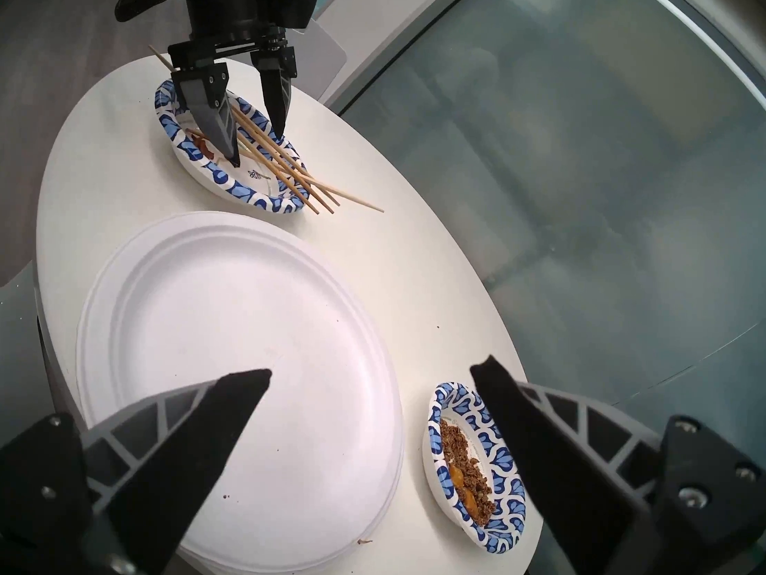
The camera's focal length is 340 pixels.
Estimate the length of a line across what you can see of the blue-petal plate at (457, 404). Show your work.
Physical size ~ 16.8 cm
Edge pixels: (433, 395), (508, 549)
Size in pixels = sqrt((508 - 433)**2 + (549 - 395)**2) = 171 px
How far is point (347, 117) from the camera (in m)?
1.346
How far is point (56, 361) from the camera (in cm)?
15.6
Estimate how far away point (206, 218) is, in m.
0.252
